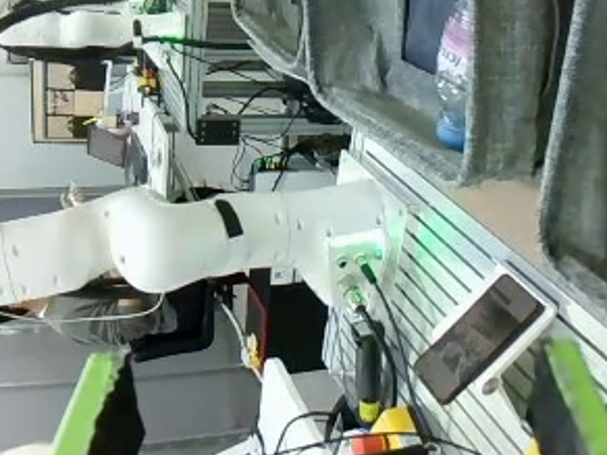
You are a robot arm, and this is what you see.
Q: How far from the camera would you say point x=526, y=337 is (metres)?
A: Around 0.741 m.
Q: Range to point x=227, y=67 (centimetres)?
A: It's roughly 244.1 cm from the lens.
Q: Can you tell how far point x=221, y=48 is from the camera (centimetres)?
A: The depth is 226.4 cm.
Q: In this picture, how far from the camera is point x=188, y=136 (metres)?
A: Approximately 2.488 m.
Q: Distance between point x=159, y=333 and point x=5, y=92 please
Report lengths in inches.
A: Roughly 115.6 in in a straight line.
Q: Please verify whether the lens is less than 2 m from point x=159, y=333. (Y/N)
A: N
